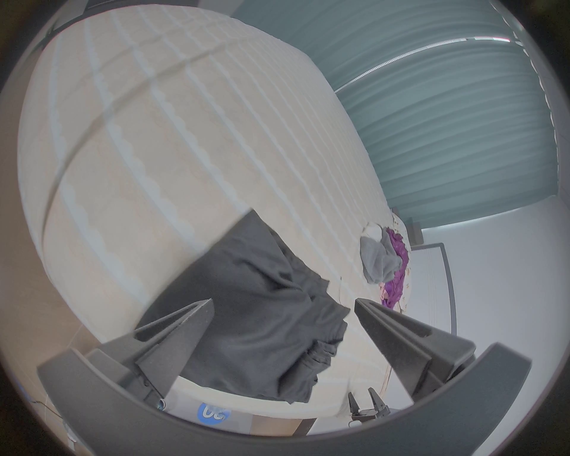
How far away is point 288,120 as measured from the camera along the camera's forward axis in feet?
1.068

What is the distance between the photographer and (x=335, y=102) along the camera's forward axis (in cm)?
78.5

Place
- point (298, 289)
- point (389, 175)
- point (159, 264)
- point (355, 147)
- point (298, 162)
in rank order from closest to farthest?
point (159, 264)
point (298, 289)
point (298, 162)
point (355, 147)
point (389, 175)

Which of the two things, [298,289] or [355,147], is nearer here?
[298,289]

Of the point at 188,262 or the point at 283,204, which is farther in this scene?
the point at 283,204

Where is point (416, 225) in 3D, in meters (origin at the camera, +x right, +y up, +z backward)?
(1.499, 0.034, -1.413)

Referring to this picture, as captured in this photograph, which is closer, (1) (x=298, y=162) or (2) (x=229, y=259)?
(2) (x=229, y=259)

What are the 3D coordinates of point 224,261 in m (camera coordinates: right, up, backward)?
(-0.064, -0.036, -0.157)

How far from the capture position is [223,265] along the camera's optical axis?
155 millimetres

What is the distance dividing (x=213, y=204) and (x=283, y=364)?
236 millimetres

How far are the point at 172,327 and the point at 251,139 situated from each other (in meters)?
0.266

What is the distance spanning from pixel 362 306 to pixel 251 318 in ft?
0.438

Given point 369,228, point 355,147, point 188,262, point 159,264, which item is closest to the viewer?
point 159,264

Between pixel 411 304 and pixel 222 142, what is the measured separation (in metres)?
1.507

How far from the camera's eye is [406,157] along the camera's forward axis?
1.114m

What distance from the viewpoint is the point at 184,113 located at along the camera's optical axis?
0.512 ft

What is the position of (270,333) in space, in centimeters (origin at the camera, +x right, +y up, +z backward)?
(-1.8, -13.5, -17.4)

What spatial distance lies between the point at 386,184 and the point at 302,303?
1665 millimetres

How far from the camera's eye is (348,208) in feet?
1.524

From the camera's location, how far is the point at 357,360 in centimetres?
37.3

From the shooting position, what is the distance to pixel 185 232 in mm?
146

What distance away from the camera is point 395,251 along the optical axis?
0.535 metres

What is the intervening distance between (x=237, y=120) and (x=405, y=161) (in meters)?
1.586
